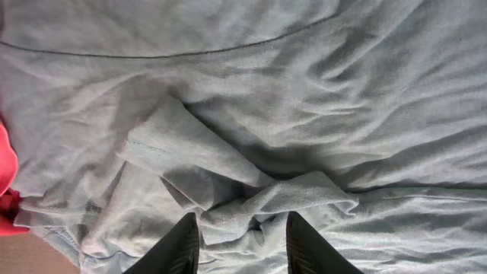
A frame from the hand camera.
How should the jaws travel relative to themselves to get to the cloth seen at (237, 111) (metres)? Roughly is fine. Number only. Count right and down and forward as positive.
0.00, -0.03, 0.05
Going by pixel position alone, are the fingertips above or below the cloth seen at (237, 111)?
below
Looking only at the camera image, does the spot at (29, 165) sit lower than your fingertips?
no
